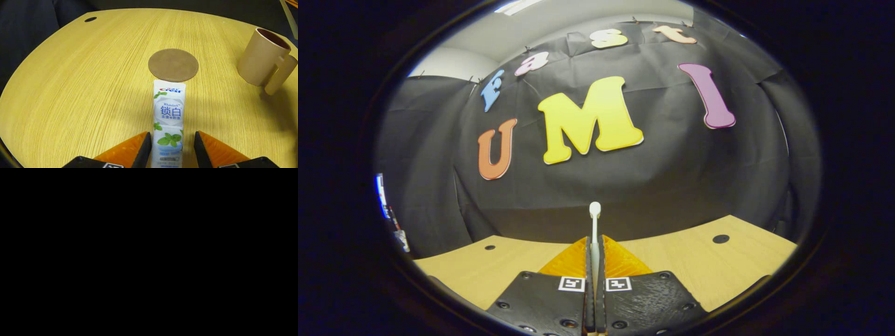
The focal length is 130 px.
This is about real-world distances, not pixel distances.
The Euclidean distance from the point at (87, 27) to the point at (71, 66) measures 23.7 centimeters.
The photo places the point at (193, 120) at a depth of 16.1 centimeters.
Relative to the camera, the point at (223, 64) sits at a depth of 23.1 centimeters.
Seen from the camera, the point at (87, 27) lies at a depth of 39.3 centimeters.
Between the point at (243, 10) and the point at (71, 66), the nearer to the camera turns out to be the point at (71, 66).
